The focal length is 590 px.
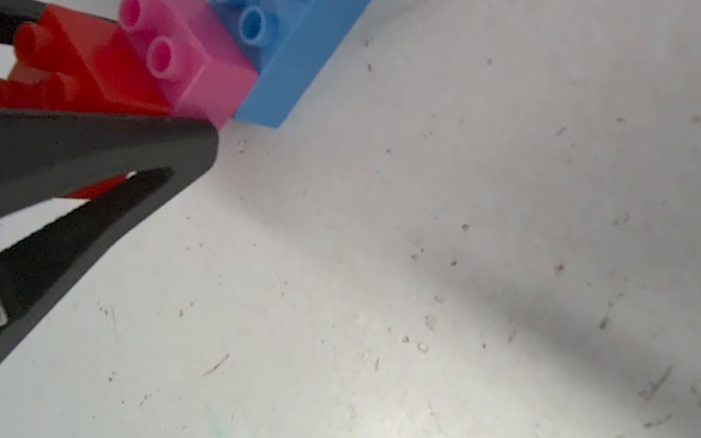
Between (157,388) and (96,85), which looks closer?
(96,85)

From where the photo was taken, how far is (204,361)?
7.81 inches

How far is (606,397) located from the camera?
127 mm

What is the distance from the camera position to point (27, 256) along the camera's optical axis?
0.149 m

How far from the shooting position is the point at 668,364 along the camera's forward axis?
0.120 meters

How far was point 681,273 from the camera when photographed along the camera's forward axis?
119mm

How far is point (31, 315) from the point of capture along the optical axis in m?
0.144

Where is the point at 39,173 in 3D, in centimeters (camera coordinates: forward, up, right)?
(11.8, 0.8, -6.0)

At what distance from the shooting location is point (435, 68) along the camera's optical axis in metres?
0.151

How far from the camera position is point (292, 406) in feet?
0.580

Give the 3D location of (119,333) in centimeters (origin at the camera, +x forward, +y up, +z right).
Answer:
(22.4, -4.0, -8.6)

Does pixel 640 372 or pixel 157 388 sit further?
pixel 157 388

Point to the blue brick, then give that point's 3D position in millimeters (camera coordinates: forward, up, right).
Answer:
(323, 6), at (152, 51, -7)

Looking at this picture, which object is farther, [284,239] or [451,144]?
[284,239]

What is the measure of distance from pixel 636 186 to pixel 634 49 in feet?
0.091

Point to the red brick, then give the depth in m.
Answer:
[106,67], 0.140 m

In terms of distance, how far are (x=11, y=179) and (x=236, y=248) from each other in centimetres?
8.3

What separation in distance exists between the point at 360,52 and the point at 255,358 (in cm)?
9.2

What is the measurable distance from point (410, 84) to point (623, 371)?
8.3cm

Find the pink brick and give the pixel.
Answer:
[203,71]
